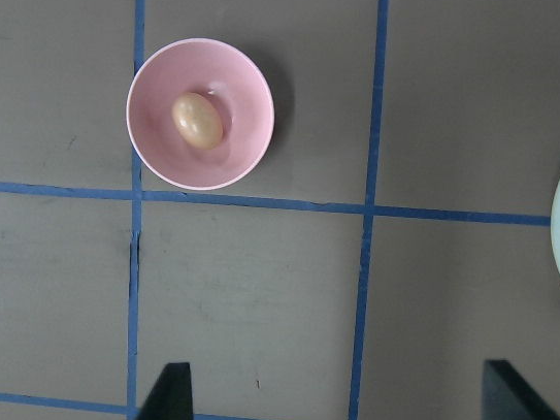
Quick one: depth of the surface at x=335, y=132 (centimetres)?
47.4cm

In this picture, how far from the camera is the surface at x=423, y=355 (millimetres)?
493mm

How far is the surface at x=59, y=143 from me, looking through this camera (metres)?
0.506m

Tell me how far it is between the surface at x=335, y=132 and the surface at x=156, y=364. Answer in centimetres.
31.4cm

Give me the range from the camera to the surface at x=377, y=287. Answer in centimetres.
48.9cm

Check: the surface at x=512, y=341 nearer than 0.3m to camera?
no

